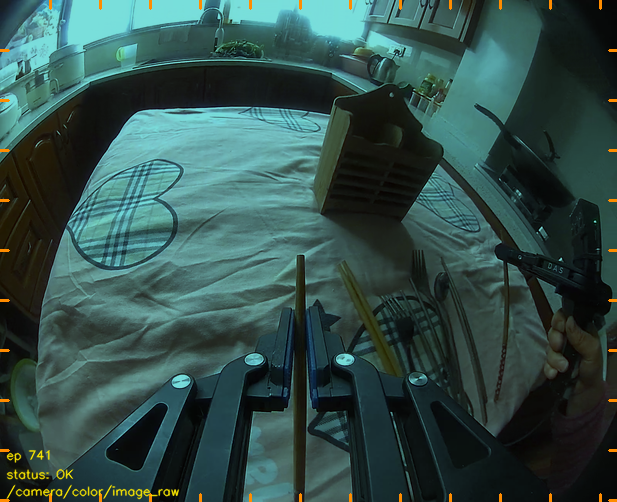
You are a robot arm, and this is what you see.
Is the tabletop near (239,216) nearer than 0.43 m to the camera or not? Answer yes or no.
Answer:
yes
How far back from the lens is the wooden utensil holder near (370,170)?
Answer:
0.271 m
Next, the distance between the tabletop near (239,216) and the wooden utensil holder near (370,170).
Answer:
0.169 m
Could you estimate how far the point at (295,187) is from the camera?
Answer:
0.341 m
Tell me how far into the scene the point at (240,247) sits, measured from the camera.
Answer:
0.249 m
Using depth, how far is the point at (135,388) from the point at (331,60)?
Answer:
1.963 m
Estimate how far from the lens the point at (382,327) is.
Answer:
0.226 m
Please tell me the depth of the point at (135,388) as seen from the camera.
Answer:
0.138 m
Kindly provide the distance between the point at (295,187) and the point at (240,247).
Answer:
0.141 m
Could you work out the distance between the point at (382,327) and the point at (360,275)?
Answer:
0.066 m
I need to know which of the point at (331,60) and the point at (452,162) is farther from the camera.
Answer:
the point at (331,60)
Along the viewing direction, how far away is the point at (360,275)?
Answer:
0.263 m
